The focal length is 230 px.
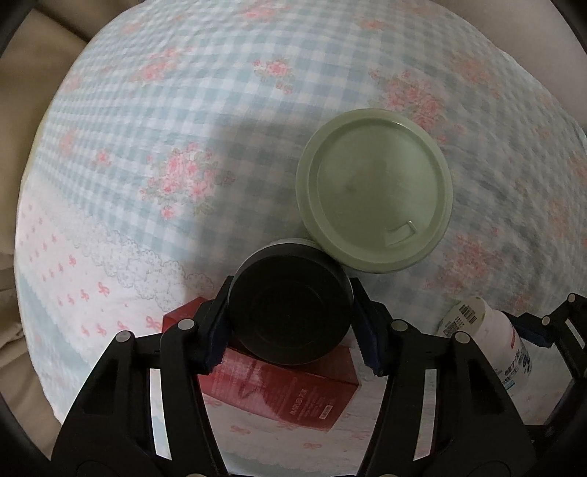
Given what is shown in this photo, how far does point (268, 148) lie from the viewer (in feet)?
0.406

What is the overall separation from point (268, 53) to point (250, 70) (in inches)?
0.75

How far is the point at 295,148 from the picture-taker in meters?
0.122

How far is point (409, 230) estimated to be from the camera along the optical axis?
80mm

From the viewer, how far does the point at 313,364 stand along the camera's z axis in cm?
10.3

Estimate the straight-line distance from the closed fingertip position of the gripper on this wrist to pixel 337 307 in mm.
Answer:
47

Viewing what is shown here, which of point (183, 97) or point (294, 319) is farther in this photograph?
point (183, 97)

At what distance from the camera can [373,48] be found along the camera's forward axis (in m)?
0.117

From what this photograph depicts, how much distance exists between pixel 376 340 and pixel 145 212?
0.516ft

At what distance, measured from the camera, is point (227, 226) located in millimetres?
125

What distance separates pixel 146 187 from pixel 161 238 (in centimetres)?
3.9

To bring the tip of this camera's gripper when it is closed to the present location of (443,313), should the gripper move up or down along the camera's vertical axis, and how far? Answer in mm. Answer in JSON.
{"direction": "down", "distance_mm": 20}

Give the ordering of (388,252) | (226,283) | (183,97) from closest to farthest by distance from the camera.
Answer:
(388,252) → (226,283) → (183,97)

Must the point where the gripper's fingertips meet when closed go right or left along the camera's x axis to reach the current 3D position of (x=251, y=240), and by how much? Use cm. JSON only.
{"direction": "left", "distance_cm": 2.3}

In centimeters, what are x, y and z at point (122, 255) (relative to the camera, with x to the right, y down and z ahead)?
(-13.3, 2.4, 13.5)

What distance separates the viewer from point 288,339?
88 mm

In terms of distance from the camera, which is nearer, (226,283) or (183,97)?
(226,283)

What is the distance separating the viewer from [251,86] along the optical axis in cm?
12.7

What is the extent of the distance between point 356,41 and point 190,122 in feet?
0.433

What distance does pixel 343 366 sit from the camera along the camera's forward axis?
0.348 ft

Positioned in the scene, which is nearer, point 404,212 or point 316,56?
point 404,212

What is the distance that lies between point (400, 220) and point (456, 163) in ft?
0.251

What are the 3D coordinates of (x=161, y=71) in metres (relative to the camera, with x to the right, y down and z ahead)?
(-0.113, -0.130, 0.133)

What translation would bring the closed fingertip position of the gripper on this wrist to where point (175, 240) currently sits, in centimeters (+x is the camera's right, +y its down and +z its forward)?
(-7.7, -2.5, 0.1)

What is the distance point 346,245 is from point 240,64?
0.142 metres

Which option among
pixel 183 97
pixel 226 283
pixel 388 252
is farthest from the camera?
pixel 183 97

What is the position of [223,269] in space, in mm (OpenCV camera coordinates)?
(-42, 26, 127)
